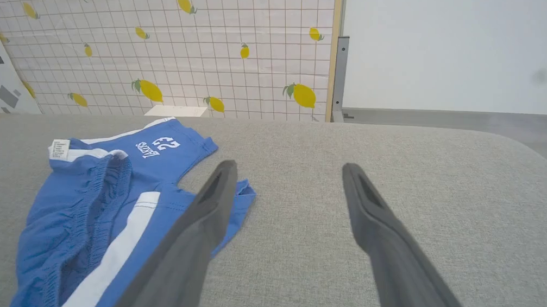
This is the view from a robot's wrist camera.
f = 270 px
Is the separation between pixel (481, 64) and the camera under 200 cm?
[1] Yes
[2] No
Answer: [1]
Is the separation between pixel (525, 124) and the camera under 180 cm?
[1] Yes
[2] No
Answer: [1]
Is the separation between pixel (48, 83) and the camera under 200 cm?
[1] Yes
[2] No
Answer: [1]
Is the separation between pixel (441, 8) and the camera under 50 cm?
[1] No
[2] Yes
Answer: [1]
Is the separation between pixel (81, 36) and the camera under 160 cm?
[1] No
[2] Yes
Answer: [2]
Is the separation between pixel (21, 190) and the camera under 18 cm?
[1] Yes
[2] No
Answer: [2]
